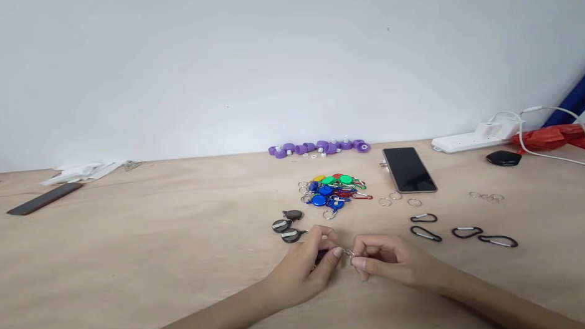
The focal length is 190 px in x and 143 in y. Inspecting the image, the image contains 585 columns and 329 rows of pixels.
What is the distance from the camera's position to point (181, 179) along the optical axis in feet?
2.001

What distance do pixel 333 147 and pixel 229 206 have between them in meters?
0.355

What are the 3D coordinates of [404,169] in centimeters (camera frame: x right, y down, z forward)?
(25.6, 1.6, 42.3)

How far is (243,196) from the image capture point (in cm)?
47.7

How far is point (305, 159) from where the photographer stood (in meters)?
0.596

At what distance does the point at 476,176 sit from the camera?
1.303 ft

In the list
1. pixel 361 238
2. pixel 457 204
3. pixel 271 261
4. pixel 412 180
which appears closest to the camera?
pixel 361 238

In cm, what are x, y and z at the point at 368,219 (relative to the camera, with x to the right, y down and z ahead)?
(14.3, 13.6, 34.8)

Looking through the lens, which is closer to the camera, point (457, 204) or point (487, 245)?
point (487, 245)

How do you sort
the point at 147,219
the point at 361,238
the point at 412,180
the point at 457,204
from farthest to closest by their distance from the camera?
1. the point at 147,219
2. the point at 412,180
3. the point at 457,204
4. the point at 361,238

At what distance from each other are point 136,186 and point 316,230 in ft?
2.051

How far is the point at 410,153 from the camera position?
0.454 meters

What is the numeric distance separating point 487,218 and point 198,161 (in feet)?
2.643

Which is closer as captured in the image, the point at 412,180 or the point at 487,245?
the point at 487,245

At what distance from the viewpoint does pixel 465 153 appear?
0.480 metres

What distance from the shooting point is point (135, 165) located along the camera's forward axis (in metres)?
0.773

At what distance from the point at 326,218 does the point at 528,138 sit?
0.536 meters

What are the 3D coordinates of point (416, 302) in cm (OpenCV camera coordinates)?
(15.0, 22.1, 21.9)

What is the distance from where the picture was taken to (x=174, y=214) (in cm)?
46.5

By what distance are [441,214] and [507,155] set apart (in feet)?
0.974

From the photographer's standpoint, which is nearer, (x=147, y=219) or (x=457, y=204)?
(x=457, y=204)

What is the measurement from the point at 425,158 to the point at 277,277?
19.76 inches

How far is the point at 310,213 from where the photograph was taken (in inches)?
15.20
